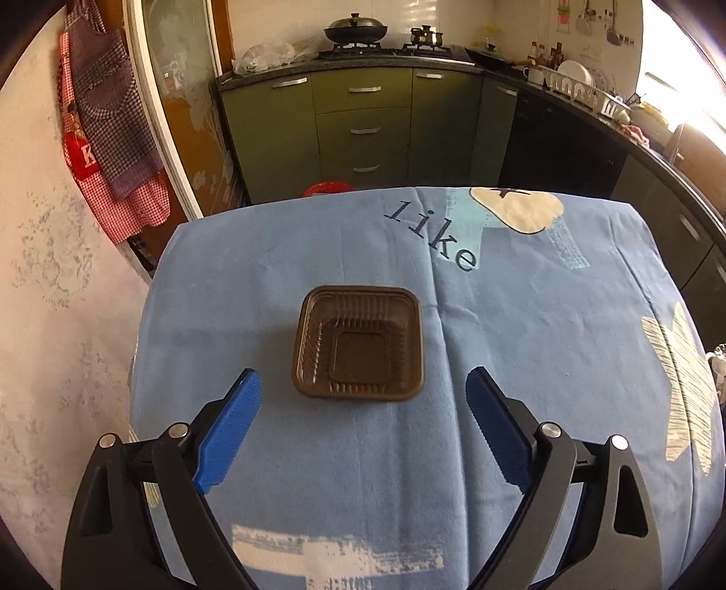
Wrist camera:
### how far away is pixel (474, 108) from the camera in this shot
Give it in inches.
44.4 inches.

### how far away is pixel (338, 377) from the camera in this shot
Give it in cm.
16.6 centimeters.

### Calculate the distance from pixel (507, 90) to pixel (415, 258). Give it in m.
1.308 meters.

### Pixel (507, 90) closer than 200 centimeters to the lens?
Yes.

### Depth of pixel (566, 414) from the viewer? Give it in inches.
5.5 inches.

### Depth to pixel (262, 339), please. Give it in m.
0.181 meters.

